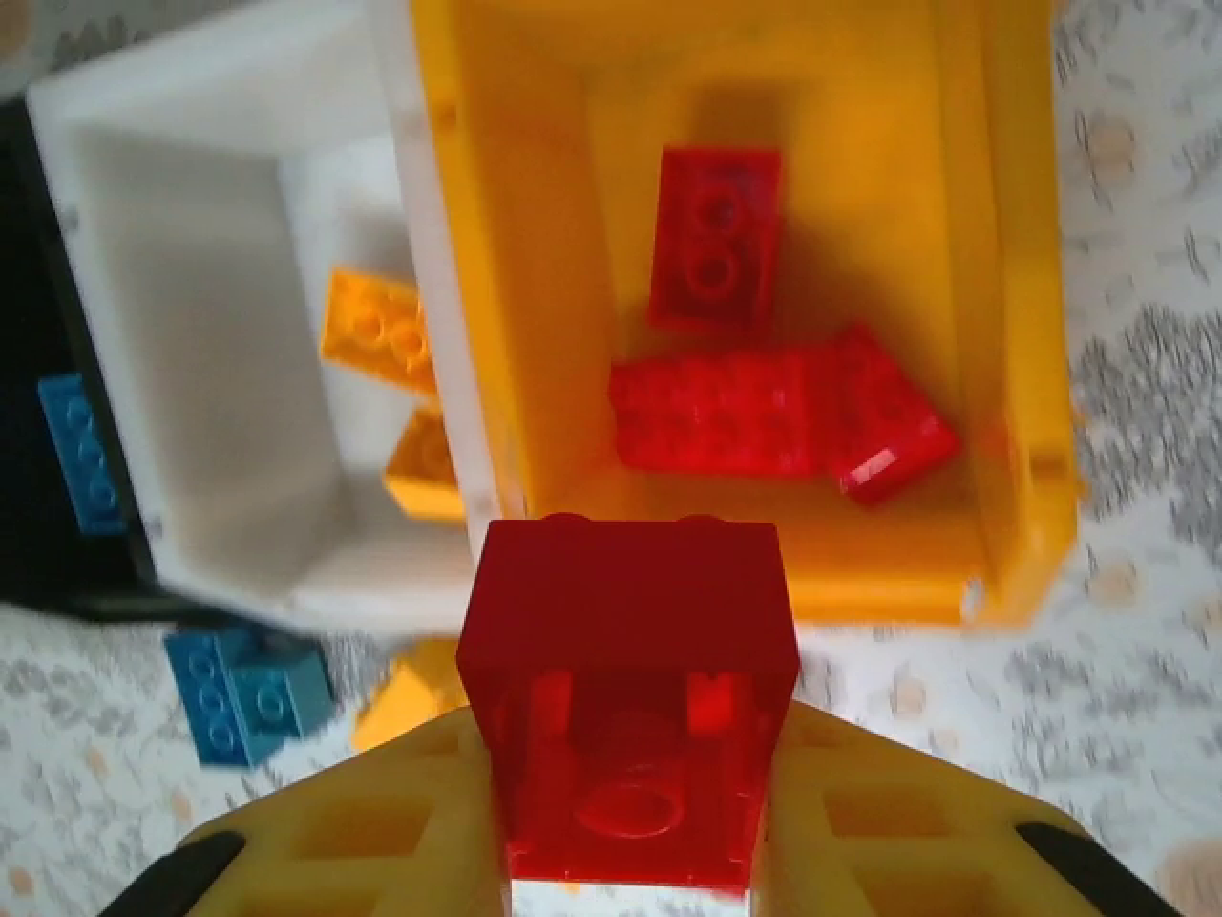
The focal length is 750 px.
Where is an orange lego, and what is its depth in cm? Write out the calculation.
Location: (375, 335)
Opposite edges: (375, 376), (396, 281)
Span in pixels = √((396 − 375)² + (376 − 281)²) = 97 px
Physical span ≈ 3.2 cm
Distance from the camera = focal length × physical span ÷ span in pixels = 750 × 3.2 ÷ 97 = 24.7 cm
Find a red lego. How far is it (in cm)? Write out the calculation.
Location: (631, 696)
Opposite edges: (465, 688), (785, 710)
Span in pixels = √((785 − 465)² + (710 − 688)²) = 321 px
Physical span ≈ 3.1 cm
Distance from the camera = focal length × physical span ÷ span in pixels = 750 × 3.1 ÷ 321 = 7.2 cm
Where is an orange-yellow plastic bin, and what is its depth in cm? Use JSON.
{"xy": [905, 109], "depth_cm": 20.0}
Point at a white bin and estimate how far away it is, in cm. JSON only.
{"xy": [218, 157], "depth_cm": 24.6}
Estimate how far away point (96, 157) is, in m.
0.208
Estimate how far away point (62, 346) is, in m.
0.312
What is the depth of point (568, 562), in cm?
7.9
